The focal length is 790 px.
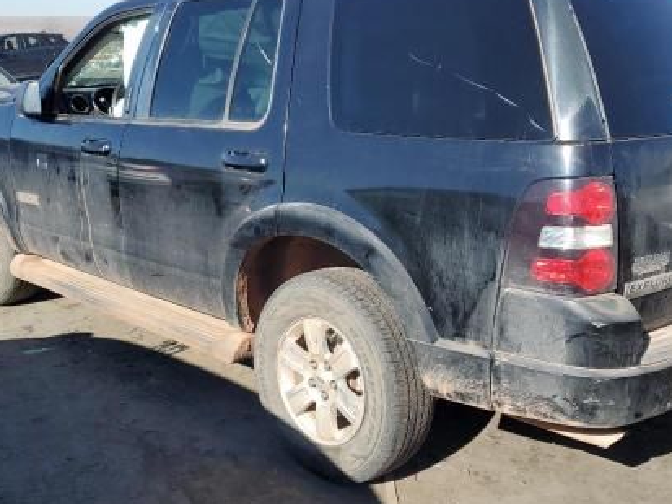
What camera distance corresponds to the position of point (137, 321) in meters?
3.99

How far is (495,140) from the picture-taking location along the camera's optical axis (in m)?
2.53

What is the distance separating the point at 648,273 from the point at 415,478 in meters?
1.32

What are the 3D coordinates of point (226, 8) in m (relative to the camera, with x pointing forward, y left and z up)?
(3.62, 0.49, 1.11)

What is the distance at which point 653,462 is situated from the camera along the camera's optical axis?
10.9ft

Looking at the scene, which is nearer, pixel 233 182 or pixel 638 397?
pixel 638 397

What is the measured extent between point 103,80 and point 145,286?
1715 millimetres

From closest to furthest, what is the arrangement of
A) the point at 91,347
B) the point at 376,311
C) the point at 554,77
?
1. the point at 554,77
2. the point at 376,311
3. the point at 91,347

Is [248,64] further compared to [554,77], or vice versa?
[248,64]

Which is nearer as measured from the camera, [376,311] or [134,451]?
[376,311]

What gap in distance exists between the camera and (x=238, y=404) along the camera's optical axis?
3982 mm

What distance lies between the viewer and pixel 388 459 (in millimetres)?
2968

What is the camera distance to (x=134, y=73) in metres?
4.03

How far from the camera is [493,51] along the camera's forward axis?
2.59 meters

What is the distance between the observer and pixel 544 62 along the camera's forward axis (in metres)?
2.47

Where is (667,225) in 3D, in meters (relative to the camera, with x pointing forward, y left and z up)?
(2.55, -1.09, 0.09)

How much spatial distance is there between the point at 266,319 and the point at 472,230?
111 centimetres

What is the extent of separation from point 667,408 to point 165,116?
255 centimetres

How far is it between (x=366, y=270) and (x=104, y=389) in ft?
6.40

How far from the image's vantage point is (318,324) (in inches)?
123

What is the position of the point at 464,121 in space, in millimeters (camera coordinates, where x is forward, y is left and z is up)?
(2613, -429, 437)

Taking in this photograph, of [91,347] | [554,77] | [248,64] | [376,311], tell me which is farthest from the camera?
[91,347]

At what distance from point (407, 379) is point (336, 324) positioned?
0.35m
